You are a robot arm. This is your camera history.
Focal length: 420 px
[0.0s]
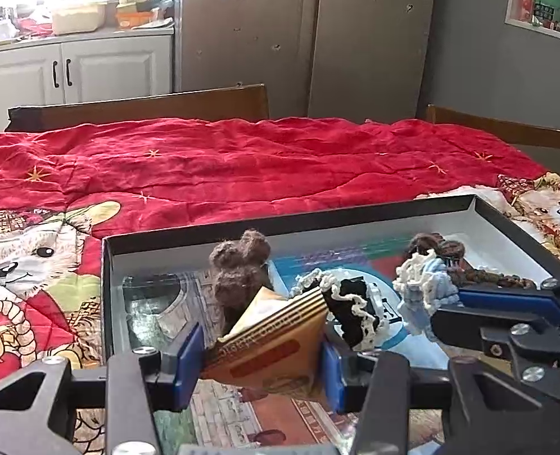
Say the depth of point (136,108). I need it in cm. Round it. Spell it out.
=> Sixty-six centimetres.
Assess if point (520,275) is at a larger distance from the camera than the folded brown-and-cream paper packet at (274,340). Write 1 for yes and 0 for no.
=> 1
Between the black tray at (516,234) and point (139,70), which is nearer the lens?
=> The black tray at (516,234).
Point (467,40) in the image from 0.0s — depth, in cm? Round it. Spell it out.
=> One hundred twenty-eight centimetres.
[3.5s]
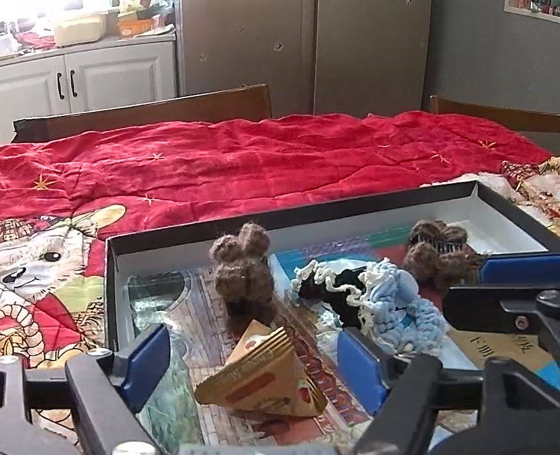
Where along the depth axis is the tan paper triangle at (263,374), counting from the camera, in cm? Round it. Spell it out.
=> Seventeen centimetres.
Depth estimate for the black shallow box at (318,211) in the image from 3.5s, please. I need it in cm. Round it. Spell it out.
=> Thirty-one centimetres.
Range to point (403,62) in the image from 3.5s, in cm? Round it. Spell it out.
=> One hundred forty-three centimetres.
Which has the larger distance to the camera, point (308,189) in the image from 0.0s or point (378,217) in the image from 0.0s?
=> Point (308,189) in the image from 0.0s.
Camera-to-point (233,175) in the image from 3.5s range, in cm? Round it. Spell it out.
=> Forty-two centimetres.
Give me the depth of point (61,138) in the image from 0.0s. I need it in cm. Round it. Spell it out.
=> Forty-six centimetres.
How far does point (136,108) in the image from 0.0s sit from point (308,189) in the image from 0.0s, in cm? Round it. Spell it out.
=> Forty centimetres.
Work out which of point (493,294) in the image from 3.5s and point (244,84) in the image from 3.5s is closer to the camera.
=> Point (493,294) in the image from 3.5s.
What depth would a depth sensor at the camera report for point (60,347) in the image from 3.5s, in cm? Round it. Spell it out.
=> Twenty-two centimetres.
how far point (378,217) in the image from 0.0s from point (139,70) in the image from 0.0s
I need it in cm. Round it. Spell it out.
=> One hundred fifty centimetres.
